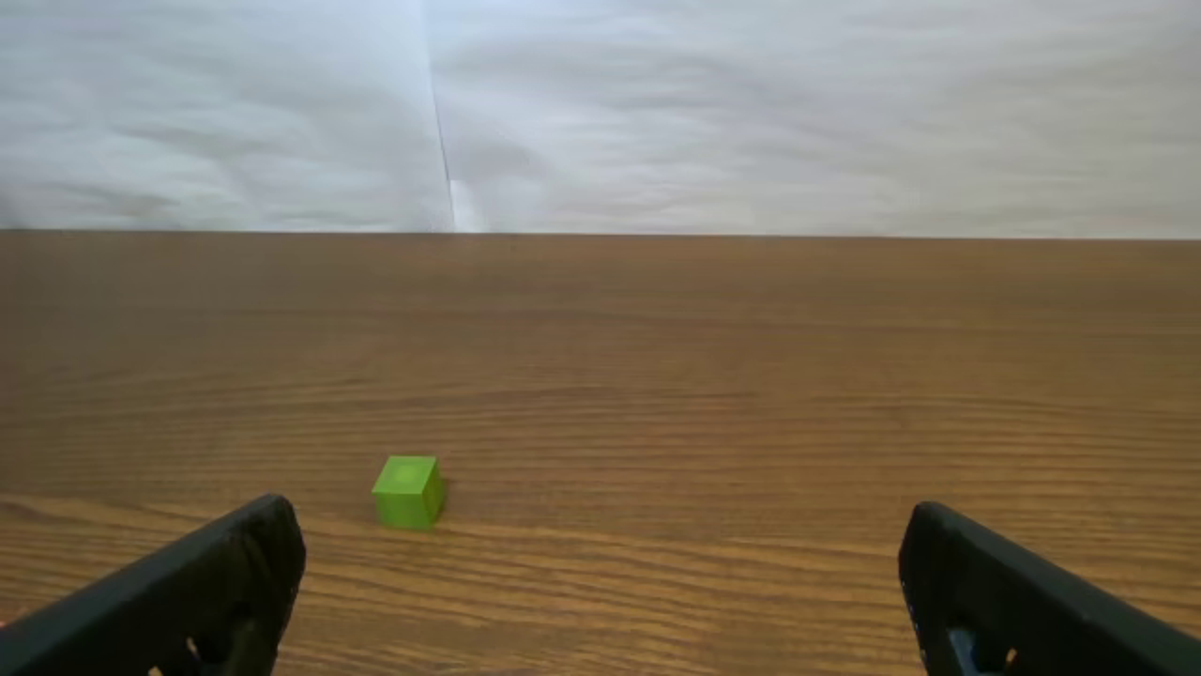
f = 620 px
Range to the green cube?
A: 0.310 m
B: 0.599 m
A
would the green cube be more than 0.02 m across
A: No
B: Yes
B
